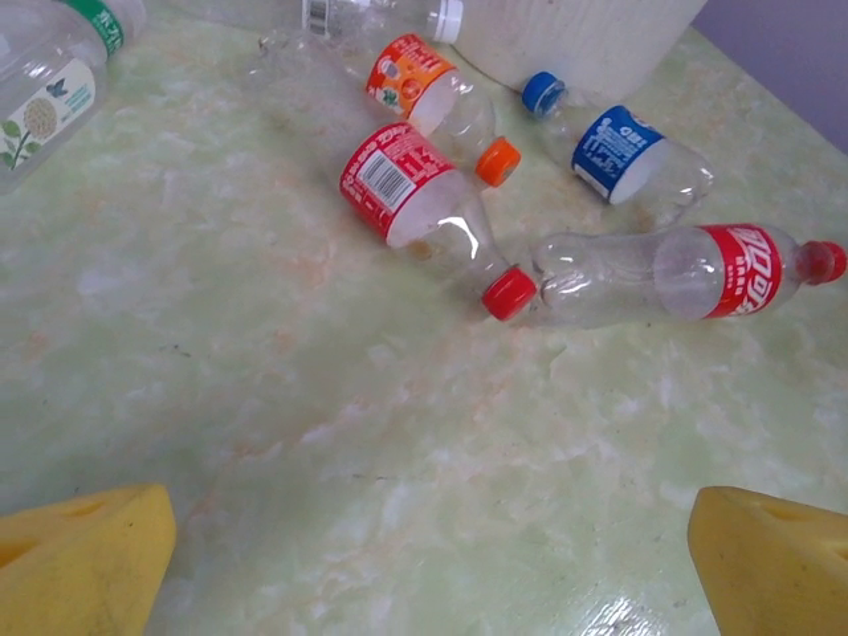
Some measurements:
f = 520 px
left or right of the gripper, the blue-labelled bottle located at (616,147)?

right

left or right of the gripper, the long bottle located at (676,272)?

right

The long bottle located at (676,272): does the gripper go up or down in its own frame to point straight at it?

down

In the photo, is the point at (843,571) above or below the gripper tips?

below

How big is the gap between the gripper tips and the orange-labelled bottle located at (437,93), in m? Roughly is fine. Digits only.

0.31

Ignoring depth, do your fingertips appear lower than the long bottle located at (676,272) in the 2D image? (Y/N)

Y

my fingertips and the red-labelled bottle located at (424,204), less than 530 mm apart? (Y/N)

Y

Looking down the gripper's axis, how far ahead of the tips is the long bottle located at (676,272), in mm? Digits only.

217

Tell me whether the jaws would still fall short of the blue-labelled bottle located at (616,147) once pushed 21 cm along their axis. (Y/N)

Y

